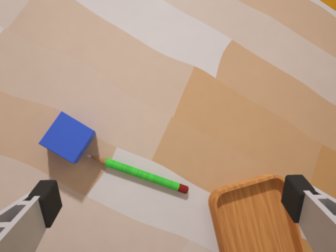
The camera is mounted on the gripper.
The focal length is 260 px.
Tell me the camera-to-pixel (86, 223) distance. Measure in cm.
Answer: About 23.4 centimeters.
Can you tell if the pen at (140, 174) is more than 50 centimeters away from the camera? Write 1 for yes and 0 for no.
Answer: 0
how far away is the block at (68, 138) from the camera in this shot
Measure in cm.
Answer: Roughly 21.0 centimeters.
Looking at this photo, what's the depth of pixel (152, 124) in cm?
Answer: It's 26.0 centimeters away.
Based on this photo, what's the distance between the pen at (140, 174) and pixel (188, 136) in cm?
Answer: My estimate is 6.3 centimeters.
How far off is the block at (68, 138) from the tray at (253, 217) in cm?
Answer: The distance is about 20.1 centimeters.
